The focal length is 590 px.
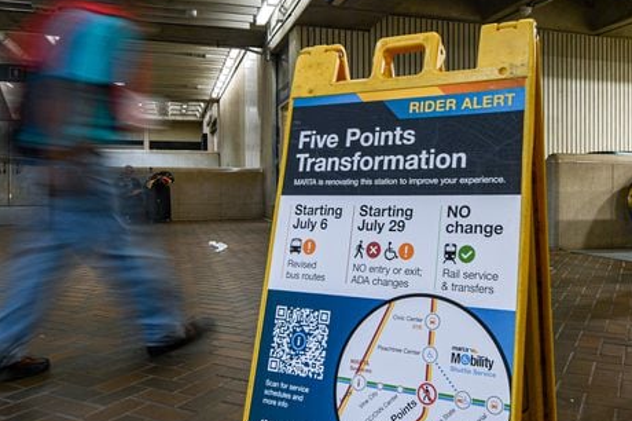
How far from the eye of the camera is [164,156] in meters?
32.4

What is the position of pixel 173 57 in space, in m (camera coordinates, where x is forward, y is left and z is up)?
(19.60, 4.70, 5.03)

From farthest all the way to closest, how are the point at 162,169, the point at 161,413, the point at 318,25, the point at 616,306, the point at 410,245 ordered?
the point at 162,169, the point at 318,25, the point at 616,306, the point at 161,413, the point at 410,245

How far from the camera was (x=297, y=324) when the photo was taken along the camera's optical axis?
69.8 inches

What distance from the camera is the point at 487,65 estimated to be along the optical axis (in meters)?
1.67

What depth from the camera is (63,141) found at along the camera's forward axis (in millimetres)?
2831

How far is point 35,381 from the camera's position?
9.69 feet

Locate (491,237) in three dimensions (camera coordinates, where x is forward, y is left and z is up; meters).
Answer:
(1.55, -0.46, -0.07)

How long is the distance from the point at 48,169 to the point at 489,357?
2.35 m

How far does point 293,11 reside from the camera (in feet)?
40.9

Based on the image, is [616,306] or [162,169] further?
[162,169]

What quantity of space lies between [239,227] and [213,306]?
8.95 meters

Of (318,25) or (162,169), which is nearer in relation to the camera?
(318,25)

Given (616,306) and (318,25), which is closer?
(616,306)

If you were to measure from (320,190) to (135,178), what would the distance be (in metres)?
12.9

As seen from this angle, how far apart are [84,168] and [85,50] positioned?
0.58 meters

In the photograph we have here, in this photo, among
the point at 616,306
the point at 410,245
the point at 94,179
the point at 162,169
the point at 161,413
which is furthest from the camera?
the point at 162,169

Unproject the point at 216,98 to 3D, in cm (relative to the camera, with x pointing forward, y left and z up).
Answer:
(2826, 477, 530)

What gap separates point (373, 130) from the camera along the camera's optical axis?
70.3 inches

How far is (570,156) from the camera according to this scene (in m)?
8.99

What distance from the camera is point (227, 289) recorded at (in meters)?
5.53

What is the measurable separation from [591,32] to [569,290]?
11469 mm

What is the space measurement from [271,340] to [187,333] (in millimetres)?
1864
